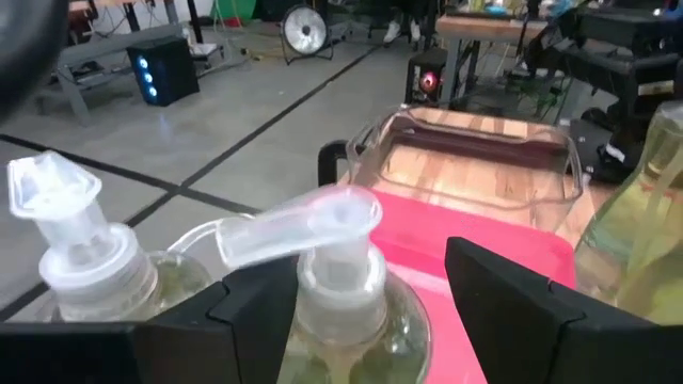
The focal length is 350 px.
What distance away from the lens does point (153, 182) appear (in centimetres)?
209.7

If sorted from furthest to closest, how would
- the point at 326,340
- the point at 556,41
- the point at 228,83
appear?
the point at 228,83
the point at 556,41
the point at 326,340

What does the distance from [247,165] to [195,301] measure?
7.326 ft

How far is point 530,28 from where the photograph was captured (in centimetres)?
143.6

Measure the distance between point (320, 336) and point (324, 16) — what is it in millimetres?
4336

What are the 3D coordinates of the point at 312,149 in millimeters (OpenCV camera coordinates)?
(-214, -309, 2353)

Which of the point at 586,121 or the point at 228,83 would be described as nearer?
the point at 586,121

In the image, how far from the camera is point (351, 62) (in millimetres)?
3892

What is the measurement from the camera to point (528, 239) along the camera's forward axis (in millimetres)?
352

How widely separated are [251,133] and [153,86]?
1.111m

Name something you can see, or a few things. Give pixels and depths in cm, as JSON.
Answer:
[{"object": "soap bottle", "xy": [332, 288], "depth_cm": 9.2}]

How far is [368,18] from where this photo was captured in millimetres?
4216

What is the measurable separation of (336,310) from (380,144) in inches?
19.76

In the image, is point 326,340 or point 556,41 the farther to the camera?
point 556,41

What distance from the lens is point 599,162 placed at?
53.0 cm

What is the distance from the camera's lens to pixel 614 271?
0.323 meters

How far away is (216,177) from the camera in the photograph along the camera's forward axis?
83.26 inches

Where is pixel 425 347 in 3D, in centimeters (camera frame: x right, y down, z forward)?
(2.6, 4.8, 10.8)
